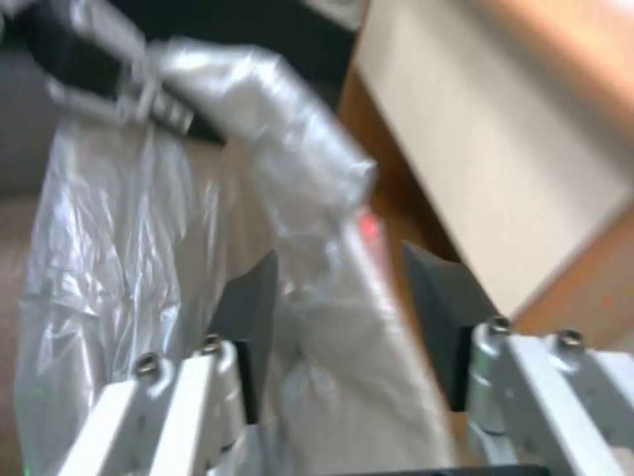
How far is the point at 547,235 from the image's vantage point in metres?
0.26

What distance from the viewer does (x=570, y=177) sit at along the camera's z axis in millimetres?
236

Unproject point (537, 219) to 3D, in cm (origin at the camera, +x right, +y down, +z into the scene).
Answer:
(18.1, -1.1, 26.2)

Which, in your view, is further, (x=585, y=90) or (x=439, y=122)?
(x=439, y=122)

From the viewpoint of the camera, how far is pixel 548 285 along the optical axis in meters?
0.26

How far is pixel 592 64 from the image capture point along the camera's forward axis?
205 mm

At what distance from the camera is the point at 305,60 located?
552mm

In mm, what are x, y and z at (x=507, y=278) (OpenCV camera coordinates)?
(174, 28, 291)

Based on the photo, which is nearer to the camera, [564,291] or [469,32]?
[564,291]

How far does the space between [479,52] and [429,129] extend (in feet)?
0.27

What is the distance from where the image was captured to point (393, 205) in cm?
69.8

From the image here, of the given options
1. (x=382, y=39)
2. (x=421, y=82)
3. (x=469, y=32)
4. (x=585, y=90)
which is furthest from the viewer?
(x=382, y=39)

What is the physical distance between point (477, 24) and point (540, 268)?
0.578 ft

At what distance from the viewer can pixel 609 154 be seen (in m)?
0.21

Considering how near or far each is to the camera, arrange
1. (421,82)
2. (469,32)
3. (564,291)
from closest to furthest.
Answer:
(564,291)
(469,32)
(421,82)

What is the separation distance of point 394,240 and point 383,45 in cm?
29.5

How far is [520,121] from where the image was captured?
268 millimetres

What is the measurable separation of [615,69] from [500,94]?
3.38 inches

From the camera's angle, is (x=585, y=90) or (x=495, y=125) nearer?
(x=585, y=90)

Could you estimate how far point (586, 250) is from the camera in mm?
235

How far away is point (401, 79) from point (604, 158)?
23.9 centimetres

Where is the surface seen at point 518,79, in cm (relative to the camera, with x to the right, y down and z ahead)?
(16.8, -9.9, 26.6)
